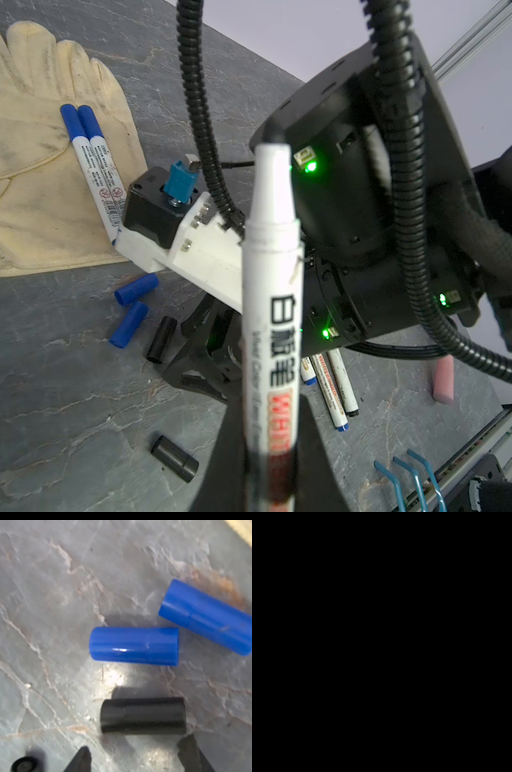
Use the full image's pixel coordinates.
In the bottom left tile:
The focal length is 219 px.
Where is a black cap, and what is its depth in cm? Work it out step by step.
Position in the image: (143, 715)
Endpoints: (100, 715), (185, 715)
Apparent size = 185 - 100 = 85 px
Actual size ≈ 3.6 cm
Depth = focal length * actual size / apparent size = 219 * 3.6 / 85 = 9.3 cm
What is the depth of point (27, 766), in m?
0.11
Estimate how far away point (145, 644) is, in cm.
8.0
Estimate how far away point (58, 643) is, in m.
0.10
